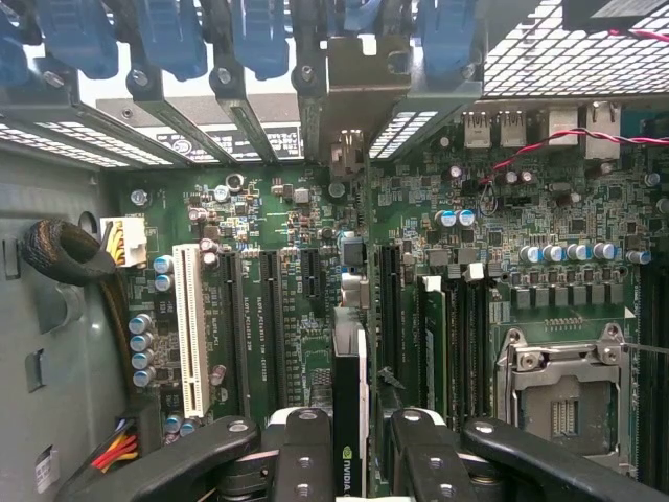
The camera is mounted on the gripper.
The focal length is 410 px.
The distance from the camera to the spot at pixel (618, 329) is 22.3 centimetres.
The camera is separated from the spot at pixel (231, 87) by 10.2 centimetres.
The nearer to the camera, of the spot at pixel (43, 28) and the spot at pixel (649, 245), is the spot at pixel (43, 28).
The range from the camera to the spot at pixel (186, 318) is 20.1 centimetres.
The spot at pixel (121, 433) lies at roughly 18.7 centimetres from the camera.
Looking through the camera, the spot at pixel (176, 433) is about 21.0 centimetres away.
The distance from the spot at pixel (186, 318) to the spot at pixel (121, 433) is 5.8 centimetres.
